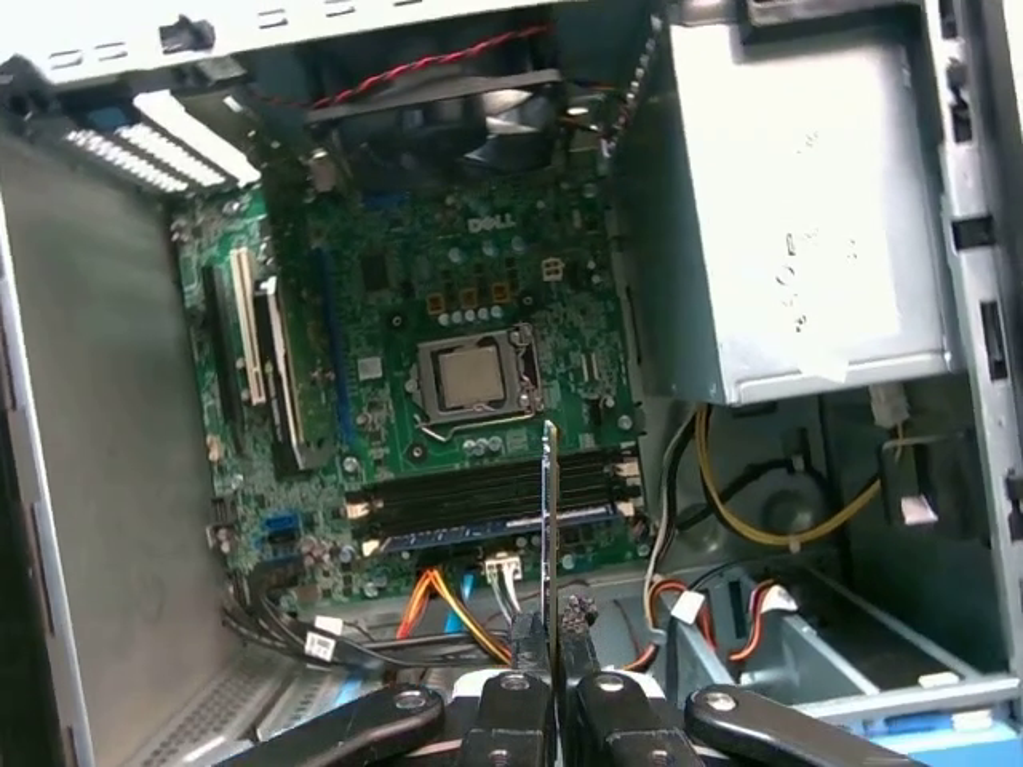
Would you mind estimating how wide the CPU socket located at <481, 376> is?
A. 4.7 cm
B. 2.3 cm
A.
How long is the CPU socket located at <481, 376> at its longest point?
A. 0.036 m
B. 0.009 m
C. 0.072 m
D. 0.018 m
C.
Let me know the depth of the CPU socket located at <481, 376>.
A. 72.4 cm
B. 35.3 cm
B.
